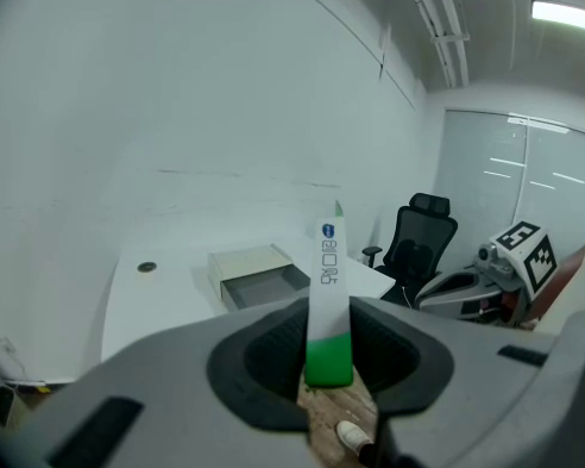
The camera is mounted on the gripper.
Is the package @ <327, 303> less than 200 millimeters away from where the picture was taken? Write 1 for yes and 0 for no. 1
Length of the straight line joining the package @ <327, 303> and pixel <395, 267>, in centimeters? around 145.5 centimeters
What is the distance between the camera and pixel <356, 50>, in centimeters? around 70.9 centimeters
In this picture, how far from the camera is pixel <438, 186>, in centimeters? around 161.5 centimeters
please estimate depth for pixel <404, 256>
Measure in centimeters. around 123.7 centimeters
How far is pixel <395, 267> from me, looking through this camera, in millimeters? around 1289 millimeters
